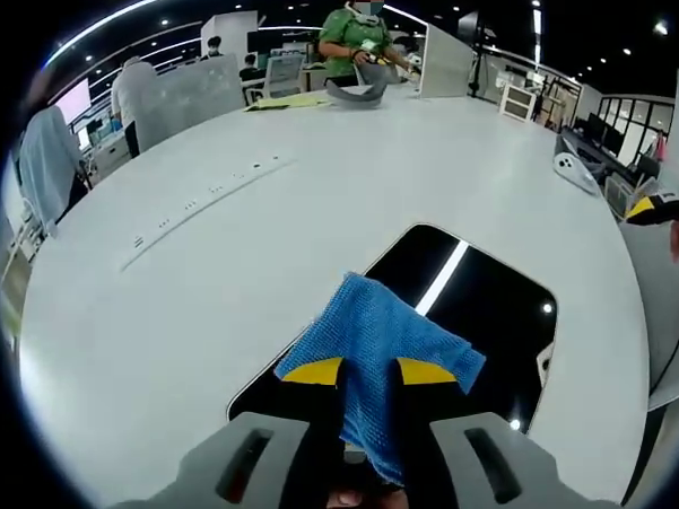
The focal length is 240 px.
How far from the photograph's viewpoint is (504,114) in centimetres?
87.1

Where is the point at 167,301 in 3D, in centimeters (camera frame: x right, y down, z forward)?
(-15.5, 4.2, 17.1)

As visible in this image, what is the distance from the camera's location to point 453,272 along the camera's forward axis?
0.178 meters

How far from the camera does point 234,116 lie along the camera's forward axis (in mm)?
639

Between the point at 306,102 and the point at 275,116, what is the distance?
0.187 m

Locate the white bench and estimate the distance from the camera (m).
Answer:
[212,261], 0.203 m

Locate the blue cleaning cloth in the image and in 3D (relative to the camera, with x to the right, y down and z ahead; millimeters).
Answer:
(376, 345), at (19, 49, 122)

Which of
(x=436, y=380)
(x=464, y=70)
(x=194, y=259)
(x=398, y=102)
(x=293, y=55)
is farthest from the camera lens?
(x=293, y=55)

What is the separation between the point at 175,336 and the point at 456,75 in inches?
58.80

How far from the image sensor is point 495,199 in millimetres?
267

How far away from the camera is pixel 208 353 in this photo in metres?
0.142

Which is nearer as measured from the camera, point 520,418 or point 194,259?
point 520,418

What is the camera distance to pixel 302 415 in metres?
0.067

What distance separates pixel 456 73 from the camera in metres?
0.909

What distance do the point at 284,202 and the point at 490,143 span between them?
498mm

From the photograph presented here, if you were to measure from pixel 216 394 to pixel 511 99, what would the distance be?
1469mm

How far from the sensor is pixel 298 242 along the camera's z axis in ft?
0.710

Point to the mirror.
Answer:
[484, 306]

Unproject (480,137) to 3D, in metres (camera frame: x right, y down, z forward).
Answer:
(0.346, -0.297, 0.470)

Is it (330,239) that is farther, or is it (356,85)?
(356,85)
